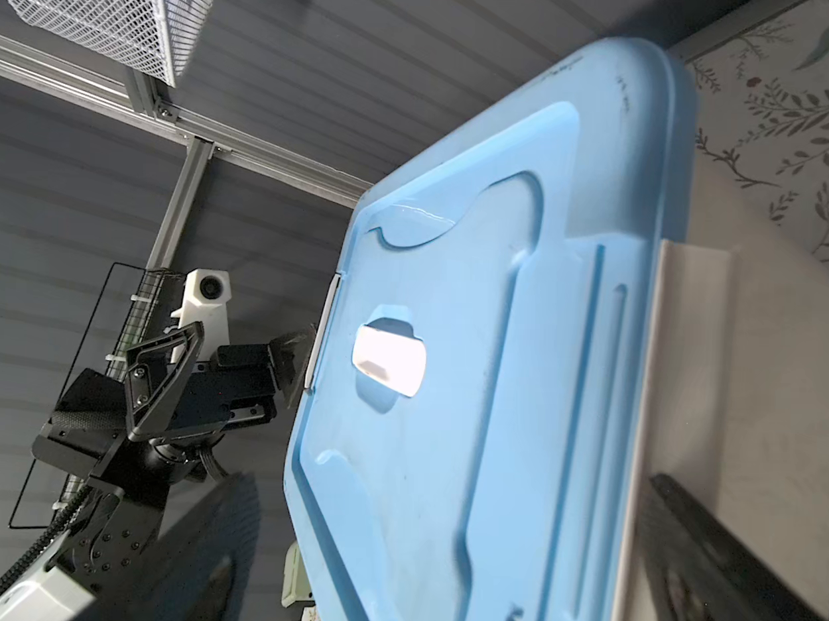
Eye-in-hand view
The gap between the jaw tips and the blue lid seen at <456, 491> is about 6.3 centimeters.
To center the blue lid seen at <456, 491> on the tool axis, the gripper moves 0.4 centimeters to the right and 5.0 centimeters down.
